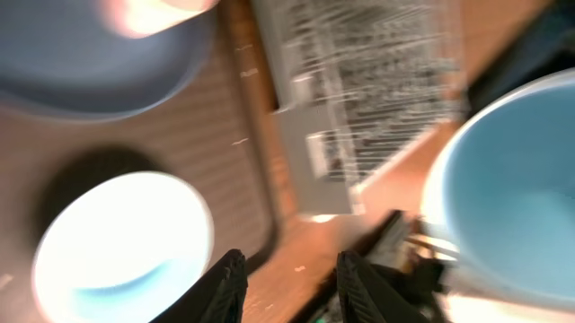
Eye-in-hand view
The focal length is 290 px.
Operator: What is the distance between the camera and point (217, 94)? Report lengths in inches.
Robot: Somewhere near 13.0 in.
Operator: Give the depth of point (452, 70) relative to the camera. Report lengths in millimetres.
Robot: 675 mm or so.
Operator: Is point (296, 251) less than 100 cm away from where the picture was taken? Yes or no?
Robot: yes
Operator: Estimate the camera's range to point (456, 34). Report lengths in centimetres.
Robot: Close to 75.9 cm.
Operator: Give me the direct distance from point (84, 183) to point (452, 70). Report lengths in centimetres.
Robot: The distance is about 73.8 cm.
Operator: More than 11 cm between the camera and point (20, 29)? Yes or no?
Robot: yes
